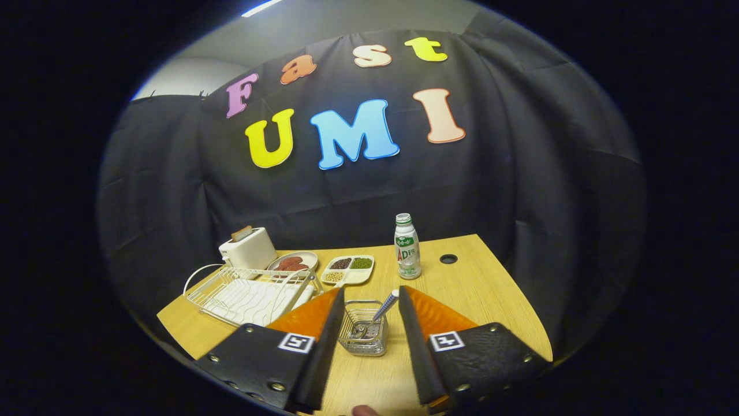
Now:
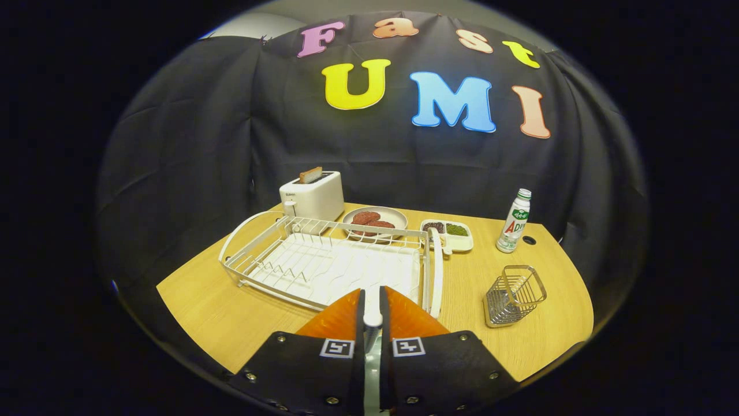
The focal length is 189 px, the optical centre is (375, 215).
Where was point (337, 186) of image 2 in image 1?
[264, 239]
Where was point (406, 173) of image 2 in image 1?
[326, 214]
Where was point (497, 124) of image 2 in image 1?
[400, 143]
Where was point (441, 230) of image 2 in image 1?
[346, 265]
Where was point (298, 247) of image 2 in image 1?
[236, 288]
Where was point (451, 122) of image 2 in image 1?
[353, 157]
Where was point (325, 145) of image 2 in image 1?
[259, 201]
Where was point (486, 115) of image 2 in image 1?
[386, 137]
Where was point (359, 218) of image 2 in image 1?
[284, 263]
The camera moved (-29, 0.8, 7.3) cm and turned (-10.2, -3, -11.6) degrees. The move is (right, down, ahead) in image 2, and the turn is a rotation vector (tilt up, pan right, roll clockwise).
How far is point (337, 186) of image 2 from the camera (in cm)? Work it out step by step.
Match in image 1: (264, 239)
Lens distortion: too large to triangulate
Depth by eye ~ 62.2 cm
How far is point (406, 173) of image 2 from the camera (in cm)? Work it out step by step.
Match in image 1: (326, 214)
Lens distortion: too large to triangulate
Depth by eye ~ 76.8 cm
